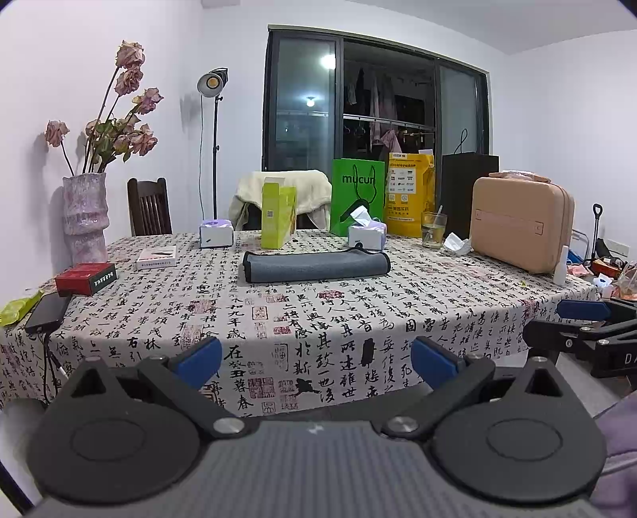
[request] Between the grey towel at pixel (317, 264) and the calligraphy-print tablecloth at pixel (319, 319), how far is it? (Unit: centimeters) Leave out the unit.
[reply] 18.0
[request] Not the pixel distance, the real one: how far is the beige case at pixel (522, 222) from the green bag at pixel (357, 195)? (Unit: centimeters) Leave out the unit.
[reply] 55.9
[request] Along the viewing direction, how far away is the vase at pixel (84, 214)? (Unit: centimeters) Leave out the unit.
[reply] 55.7
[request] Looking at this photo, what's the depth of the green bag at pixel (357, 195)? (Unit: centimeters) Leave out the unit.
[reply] 101.0
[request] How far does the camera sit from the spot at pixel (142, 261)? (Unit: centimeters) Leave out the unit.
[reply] 61.2
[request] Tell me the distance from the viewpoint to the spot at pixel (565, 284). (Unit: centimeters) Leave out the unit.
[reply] 55.6
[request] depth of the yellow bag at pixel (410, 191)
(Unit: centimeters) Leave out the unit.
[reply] 102.2
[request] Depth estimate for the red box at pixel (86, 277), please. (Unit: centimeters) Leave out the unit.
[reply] 44.0
